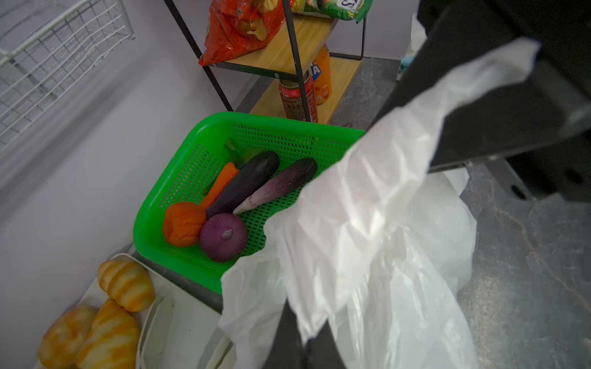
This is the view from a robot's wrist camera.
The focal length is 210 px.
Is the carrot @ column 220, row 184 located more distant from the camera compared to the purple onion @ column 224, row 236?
Yes.
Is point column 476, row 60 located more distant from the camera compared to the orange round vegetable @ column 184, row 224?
No.
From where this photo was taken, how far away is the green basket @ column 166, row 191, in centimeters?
36
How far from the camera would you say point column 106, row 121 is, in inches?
14
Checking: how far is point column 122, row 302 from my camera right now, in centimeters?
34
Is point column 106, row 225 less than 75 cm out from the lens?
Yes.
